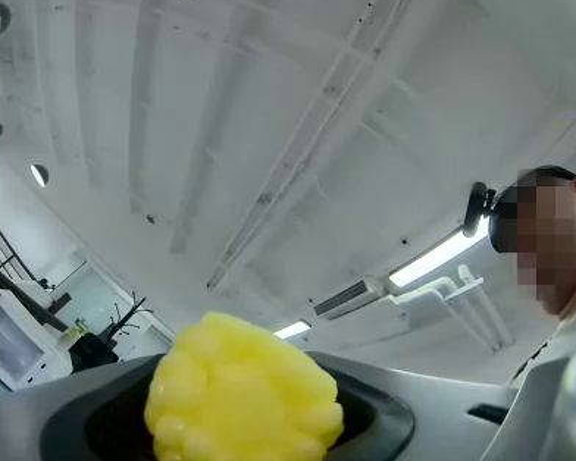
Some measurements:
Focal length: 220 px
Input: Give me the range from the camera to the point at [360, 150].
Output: Estimated at 2133 mm.
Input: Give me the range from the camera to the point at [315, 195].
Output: Estimated at 2583 mm.
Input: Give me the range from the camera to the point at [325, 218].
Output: Estimated at 2688 mm.
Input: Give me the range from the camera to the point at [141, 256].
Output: Estimated at 4138 mm.
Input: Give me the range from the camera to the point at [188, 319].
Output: Estimated at 4006 mm.
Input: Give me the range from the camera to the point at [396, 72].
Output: Estimated at 1611 mm.
